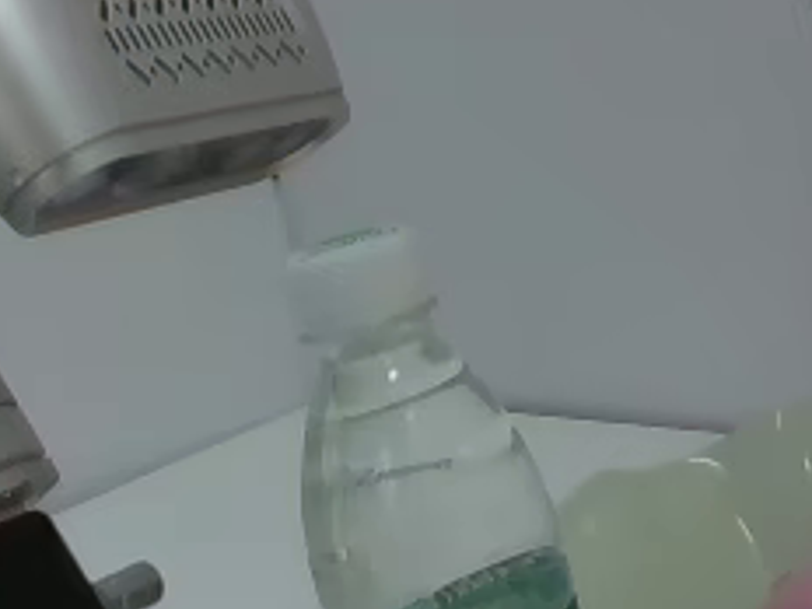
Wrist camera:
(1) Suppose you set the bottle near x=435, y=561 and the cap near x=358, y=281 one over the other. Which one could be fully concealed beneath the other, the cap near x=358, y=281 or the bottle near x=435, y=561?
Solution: the cap
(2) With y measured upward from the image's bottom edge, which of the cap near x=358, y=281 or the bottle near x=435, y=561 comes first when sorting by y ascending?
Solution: the bottle
